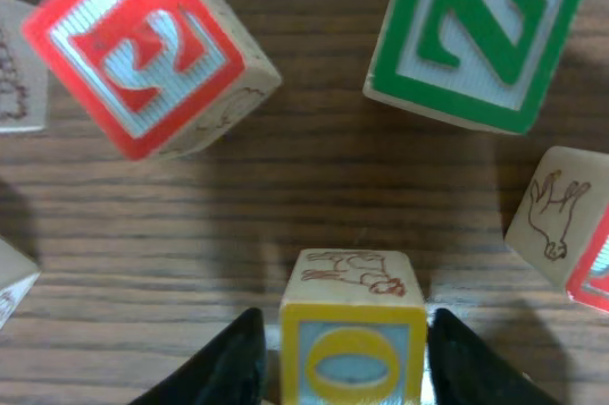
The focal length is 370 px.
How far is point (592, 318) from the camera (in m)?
0.10
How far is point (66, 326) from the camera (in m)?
0.11
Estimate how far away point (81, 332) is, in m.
0.11
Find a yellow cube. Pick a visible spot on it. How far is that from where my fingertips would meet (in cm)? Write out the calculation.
Where the fingertips would meet: at (340, 331), depth: about 9.5 cm
Yellow cube: at (352, 306), depth: about 7.4 cm
Forward = object depth - fingertip depth = 7.4 - 9.5 = -2.1 cm
Right of the fingertips: about 0.3 cm
Down from the fingertips: about -1.3 cm
Straight-line distance = sqrt(forward^2 + right^2 + down^2) = sqrt((-2.1)^2 + 0.3^2 + (-1.3)^2) = 2.5 cm
